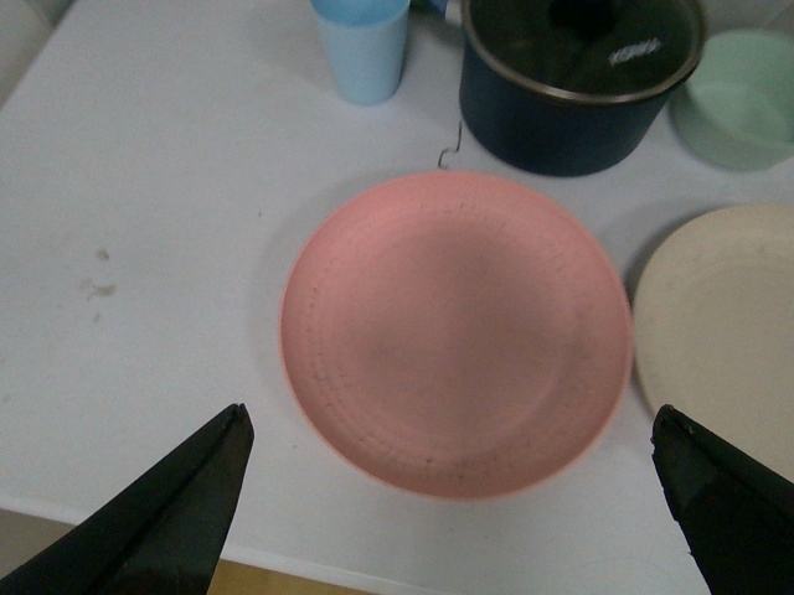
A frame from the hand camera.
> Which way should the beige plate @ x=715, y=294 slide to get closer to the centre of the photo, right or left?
left
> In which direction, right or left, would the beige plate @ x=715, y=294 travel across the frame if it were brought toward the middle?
left
